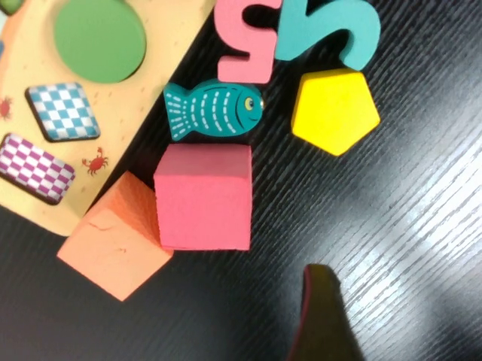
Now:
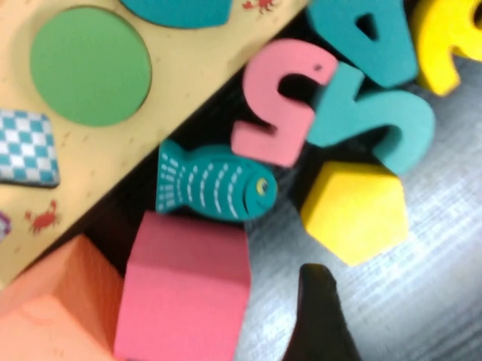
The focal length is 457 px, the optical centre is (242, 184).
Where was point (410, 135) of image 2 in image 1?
[361, 34]
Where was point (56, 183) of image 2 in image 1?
[98, 134]
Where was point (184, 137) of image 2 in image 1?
[183, 79]
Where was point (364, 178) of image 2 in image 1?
[330, 79]
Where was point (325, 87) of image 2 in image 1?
[280, 9]
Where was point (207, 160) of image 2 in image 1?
[201, 91]
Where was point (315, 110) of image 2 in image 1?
[277, 31]
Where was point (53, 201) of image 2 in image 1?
[99, 148]
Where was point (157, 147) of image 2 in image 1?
[162, 90]
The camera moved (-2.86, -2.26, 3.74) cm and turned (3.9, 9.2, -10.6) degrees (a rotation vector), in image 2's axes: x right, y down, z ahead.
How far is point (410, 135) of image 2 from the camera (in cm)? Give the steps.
Same point in image 1: (361, 34)
Lens distortion: small
With the camera's turn undone = (361, 34) rotated by (-3.9, -9.2, 10.6) degrees = (305, 88)
Parallax in x = 305 - 410 = -105 px
Pixels from centre = 305 - 242 = 63 px
Depth = (focal length * move right - pixels from centre * move ahead) / parallax = (457 * (-2.86) - 63 * 3.74) / (-105) = (-1307.02 - 235.62) / (-105) = -1542.64 / (-105) = 14.7 cm
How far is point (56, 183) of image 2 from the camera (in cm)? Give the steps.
Same point in image 1: (98, 134)
Lens distortion: small
With the camera's turn undone = (98, 134) rotated by (-3.9, -9.2, 10.6) degrees = (24, 129)
Parallax in y = 129 - 183 = -54 px
Pixels from centre = 129 - 184 = -55 px
Depth = (focal length * move down - pixels from centre * move ahead) / parallax = (457 * (-2.26) - (-55) * 3.74) / (-54) = (-1032.82 - (-205.7)) / (-54) = -827.12 / (-54) = 15.3 cm
